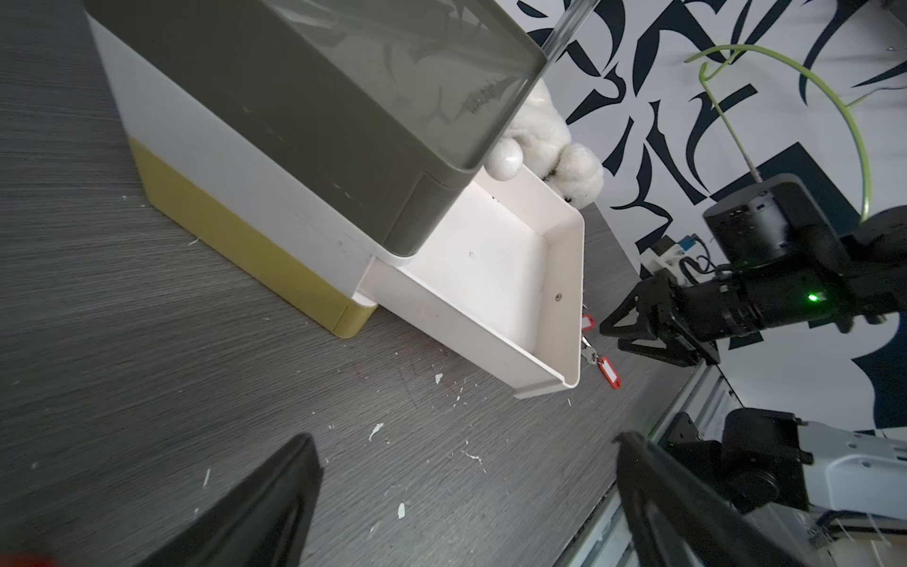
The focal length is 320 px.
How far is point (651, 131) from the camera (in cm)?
66.6
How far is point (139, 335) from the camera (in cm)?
22.0
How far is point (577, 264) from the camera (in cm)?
33.0
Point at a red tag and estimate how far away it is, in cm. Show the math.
Pixel: (606, 367)
Endpoints: (600, 357), (619, 388)
Apparent size = √((619 − 600)² + (388 − 357)²) = 36 px
Real size ≈ 5.4 cm
Distance from the camera = focal length × real size / apparent size = 320 × 5.4 / 36 = 48.0 cm
